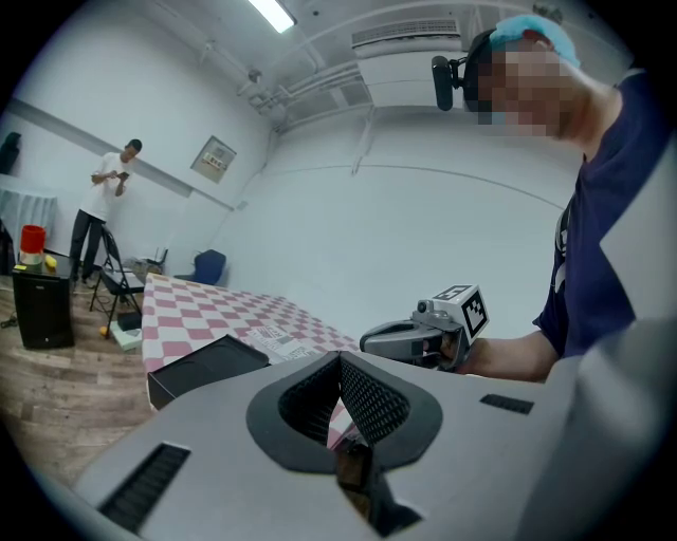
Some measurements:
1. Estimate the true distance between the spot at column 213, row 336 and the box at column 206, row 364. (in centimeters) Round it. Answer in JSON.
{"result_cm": 23}
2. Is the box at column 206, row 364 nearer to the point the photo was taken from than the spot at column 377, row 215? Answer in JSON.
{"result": true}
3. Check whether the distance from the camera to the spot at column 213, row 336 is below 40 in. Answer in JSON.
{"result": true}
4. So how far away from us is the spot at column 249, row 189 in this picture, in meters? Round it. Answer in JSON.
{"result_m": 2.09}
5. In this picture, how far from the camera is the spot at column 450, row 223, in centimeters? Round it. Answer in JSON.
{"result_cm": 91}
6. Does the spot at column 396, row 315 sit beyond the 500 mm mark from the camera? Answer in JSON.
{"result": true}
